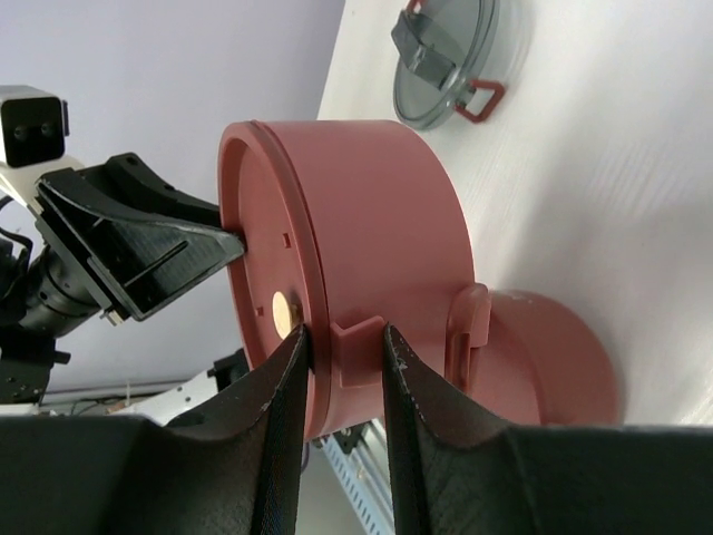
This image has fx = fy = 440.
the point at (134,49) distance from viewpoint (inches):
22.5
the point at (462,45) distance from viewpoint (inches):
14.2
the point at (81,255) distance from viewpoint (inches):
10.3
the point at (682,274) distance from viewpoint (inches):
10.0
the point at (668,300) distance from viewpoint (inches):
10.2
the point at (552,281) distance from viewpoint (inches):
12.9
